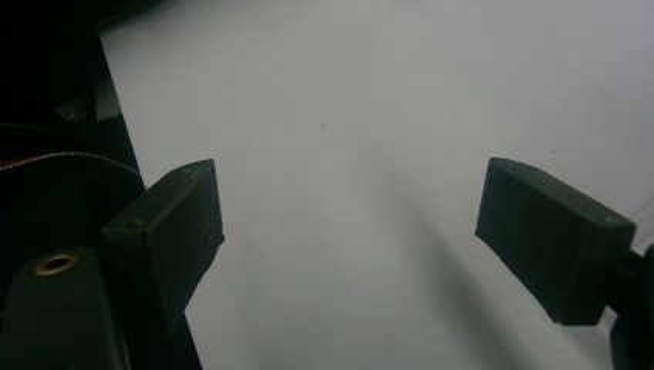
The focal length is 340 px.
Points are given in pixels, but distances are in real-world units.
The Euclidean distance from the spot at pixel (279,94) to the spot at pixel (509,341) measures 171 mm.
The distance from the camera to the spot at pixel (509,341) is 123 mm.
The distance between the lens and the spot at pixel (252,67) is 225 mm.
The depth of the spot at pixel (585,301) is 72 mm.
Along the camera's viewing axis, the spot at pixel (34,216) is 211 mm out.
